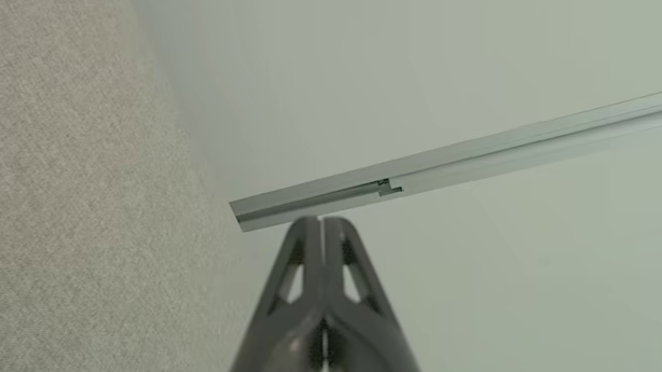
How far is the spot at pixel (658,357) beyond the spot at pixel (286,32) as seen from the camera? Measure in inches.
About 11in
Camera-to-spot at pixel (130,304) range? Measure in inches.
About 10in
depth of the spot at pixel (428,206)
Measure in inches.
About 31in
